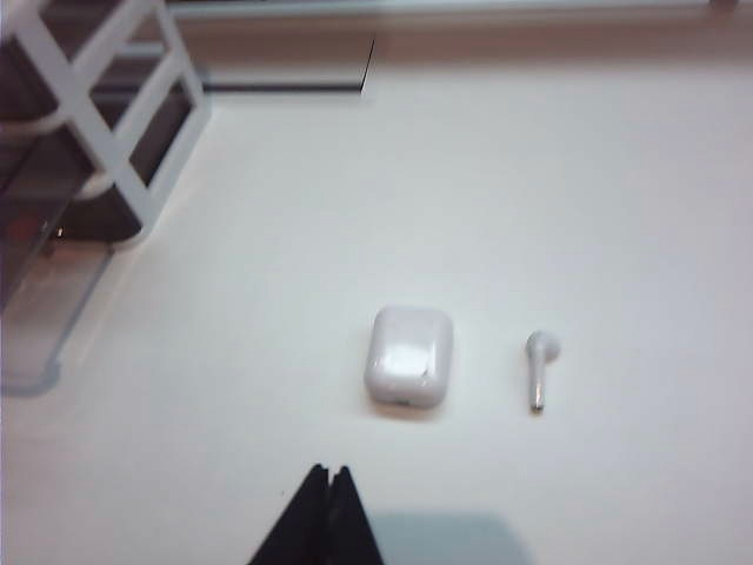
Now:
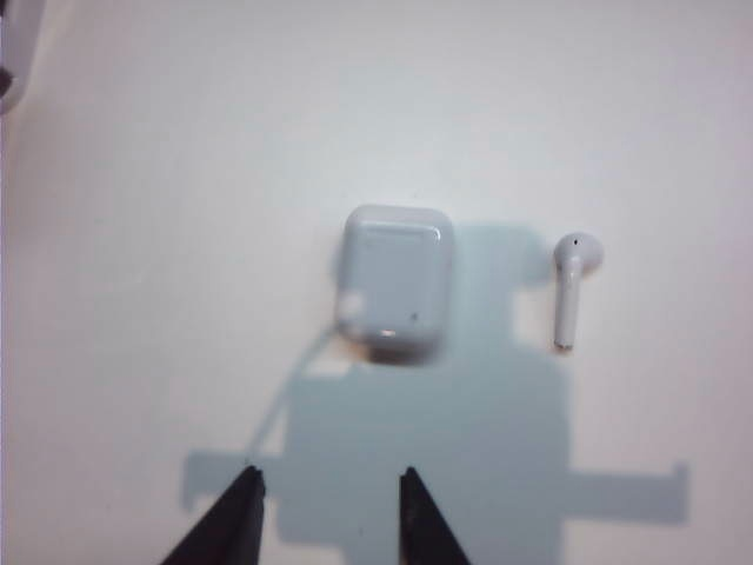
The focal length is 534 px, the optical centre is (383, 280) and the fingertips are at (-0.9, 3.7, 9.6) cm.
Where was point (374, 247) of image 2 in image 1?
[396, 326]
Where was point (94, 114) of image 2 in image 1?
[196, 253]
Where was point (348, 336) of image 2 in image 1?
[375, 391]
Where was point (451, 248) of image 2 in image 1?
[451, 336]
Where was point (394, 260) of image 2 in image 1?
[410, 335]
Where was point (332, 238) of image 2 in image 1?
[363, 333]
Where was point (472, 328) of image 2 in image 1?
[467, 398]
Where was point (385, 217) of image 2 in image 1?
[404, 307]
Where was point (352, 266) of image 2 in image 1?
[378, 341]
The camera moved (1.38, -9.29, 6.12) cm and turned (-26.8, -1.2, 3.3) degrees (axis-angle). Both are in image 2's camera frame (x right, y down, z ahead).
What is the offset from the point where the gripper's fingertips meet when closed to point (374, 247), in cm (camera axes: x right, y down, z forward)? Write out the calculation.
Match in image 1: (396, 326)
Lens distortion: small
Without the rotation = (396, 326) rotated by (26.8, 1.2, -3.3) degrees = (404, 64)
Disparity in y = 64 − 247 = -183 px
Pixels from centre = 64 − 280 = -216 px
Depth = (focal length × move down − pixels from centre × move ahead) ÷ disparity = (534 × (-9.29) − (-216) × 6.12) ÷ (-183) = (-4960.86 − (-1321.92)) ÷ (-183) = -3638.94 ÷ (-183) = 19.9 cm
Right of the camera = (x − centre x) × depth ÷ focal length = (374 − 383) × 19.9 ÷ 534 = -0.3 cm
Down from the camera = (y − centre y) × depth ÷ focal length = (247 − 280) × 19.9 ÷ 534 = -1.2 cm
Offset = (right, down, depth) − fingertips = (-0.3, -1.2, 19.9) − (-0.9, 3.7, 9.6) = (0.6, -4.9, 10.3) cm
Between the fingers? no
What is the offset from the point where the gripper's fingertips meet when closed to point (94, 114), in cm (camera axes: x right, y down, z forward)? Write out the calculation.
Match in image 1: (196, 253)
Lens distortion: small
Without the rotation = (196, 253) rotated by (26.8, 1.2, -3.3) degrees = (174, -10)
Disparity in y = -10 − 114 = -124 px
Pixels from centre = -10 − 280 = -290 px
Depth = (focal length × move down − pixels from centre × move ahead) ÷ disparity = (534 × (-9.29) − (-290) × 6.12) ÷ (-124) = (-4960.86 − (-1774.8)) ÷ (-124) = -3186.06 ÷ (-124) = 25.7 cm
Right of the camera = (x − centre x) × depth ÷ focal length = (94 − 383) × 25.7 ÷ 534 = -13.9 cm
Down from the camera = (y − centre y) × depth ÷ focal length = (114 − 280) × 25.7 ÷ 534 = -8.0 cm
Offset = (right, down, depth) − fingertips = (-13.9, -8.0, 25.7) − (-0.9, 3.7, 9.6) = (-13.0, -11.7, 16.1) cm
Between the fingers? no
